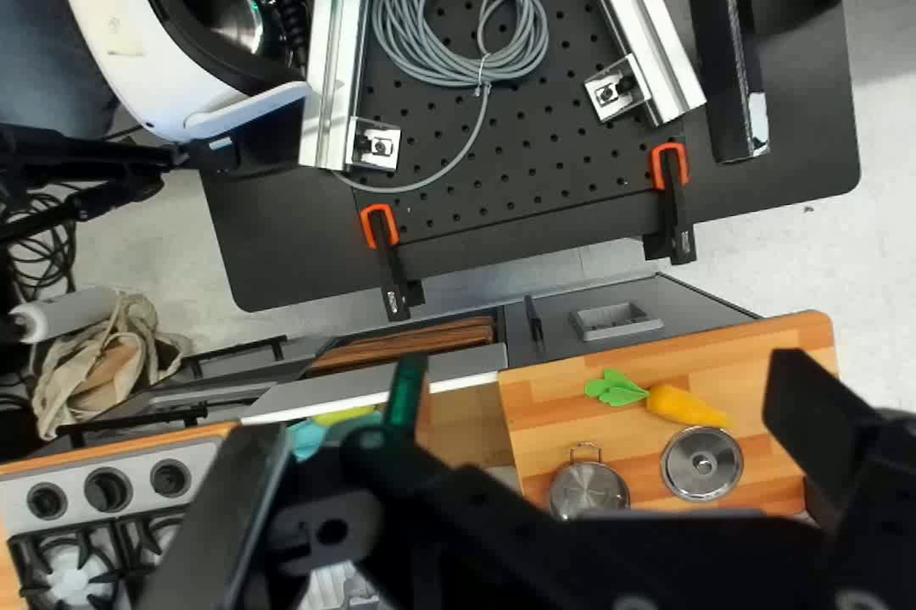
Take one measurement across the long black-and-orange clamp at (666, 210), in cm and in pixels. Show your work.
Real span ≈ 10.4 cm
Endpoints: (661, 145), (671, 263)
Span in the image = √((671 - 661)² + (263 - 145)²) = 118 px
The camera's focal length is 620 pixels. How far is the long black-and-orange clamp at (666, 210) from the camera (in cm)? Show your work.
Distance from the camera = focal length × real span / span in the image = 620 × 10.4 / 118 = 54.6 cm
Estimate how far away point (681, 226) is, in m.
0.544
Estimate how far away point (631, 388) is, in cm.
71.1
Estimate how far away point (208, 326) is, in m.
1.368
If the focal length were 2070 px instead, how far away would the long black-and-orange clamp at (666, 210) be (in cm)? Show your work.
Distance from the camera = focal length × real span / span in the image = 2070 × 10.4 / 118 = 182.4 cm
